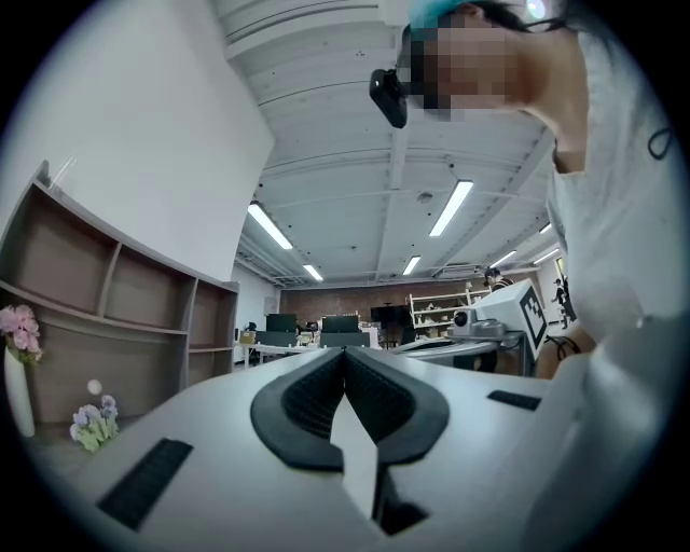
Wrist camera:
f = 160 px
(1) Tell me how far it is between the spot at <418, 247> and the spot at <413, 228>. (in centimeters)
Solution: roughly 89.5 centimeters
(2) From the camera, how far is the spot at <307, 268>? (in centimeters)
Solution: Approximately 392.9 centimeters.
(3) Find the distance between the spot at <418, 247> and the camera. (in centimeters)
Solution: Close to 371.2 centimeters.
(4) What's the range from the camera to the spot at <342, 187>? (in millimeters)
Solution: About 2081 millimeters from the camera.
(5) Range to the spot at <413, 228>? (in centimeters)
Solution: I'd say 298.9 centimeters.
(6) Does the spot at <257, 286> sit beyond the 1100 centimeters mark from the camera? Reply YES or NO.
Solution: NO
